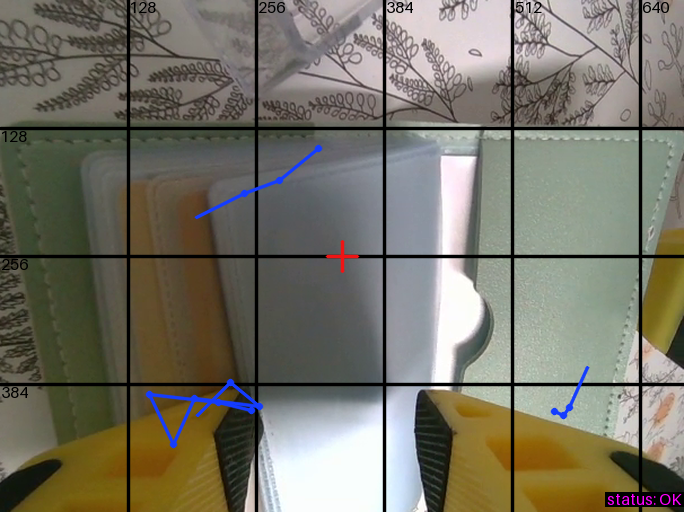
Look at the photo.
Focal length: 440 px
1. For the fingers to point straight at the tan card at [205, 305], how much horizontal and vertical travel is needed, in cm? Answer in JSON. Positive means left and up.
{"left_cm": 2.6, "up_cm": 2.4}
